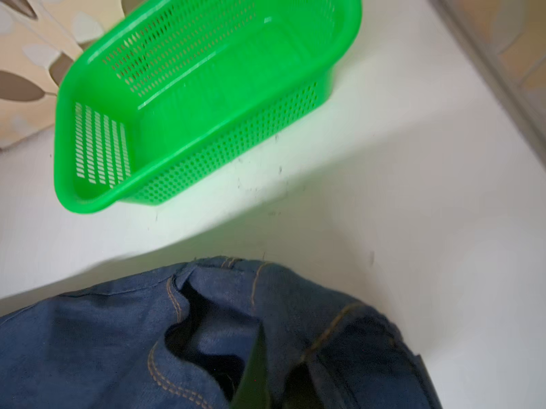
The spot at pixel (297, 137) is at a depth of 11.7 in.
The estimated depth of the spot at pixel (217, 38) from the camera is 14.4 in.
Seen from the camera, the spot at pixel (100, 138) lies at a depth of 13.0 in.
